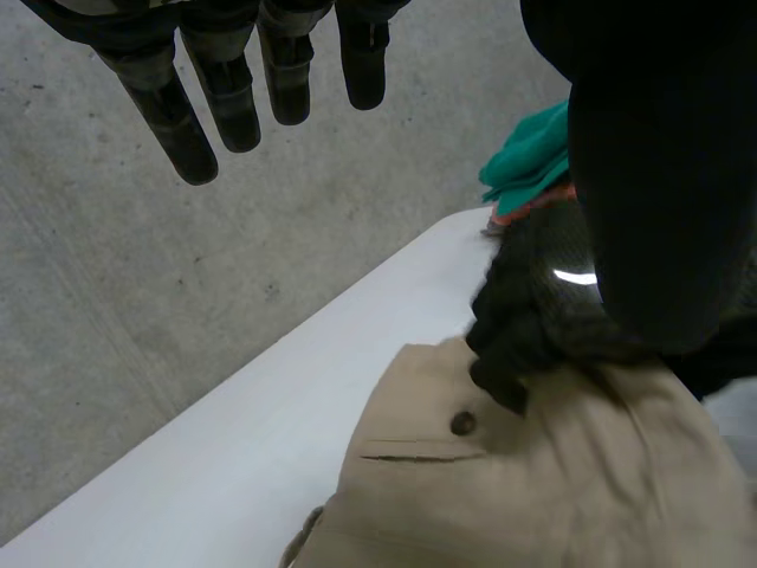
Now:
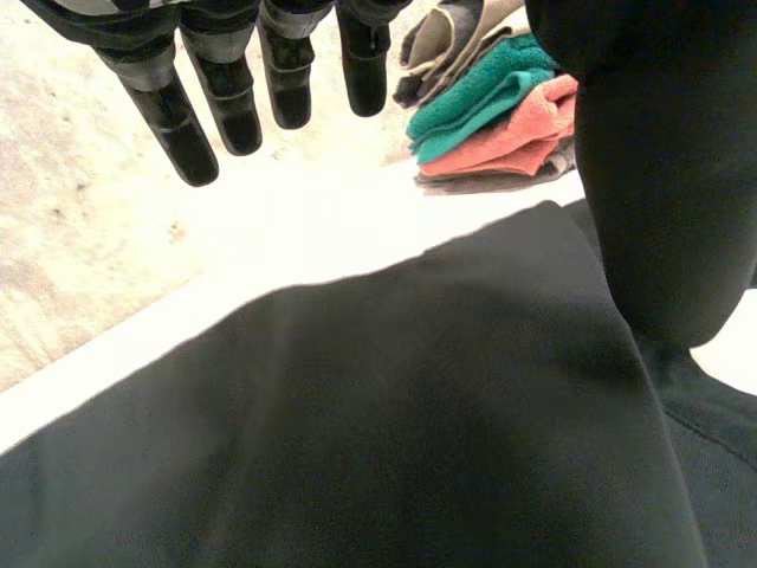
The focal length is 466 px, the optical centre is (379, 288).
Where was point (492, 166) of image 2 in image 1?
hidden
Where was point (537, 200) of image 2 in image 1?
hidden
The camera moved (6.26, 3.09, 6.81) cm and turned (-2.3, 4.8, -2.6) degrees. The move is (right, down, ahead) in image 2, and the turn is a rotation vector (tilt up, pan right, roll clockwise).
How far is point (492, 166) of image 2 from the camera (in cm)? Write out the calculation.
Same point in image 1: hidden, so can't triangulate
Depth by eye ≈ 51.8 cm
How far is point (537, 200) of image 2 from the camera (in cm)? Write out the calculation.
Same point in image 1: hidden, so can't triangulate
Depth by eye ≈ 46.0 cm
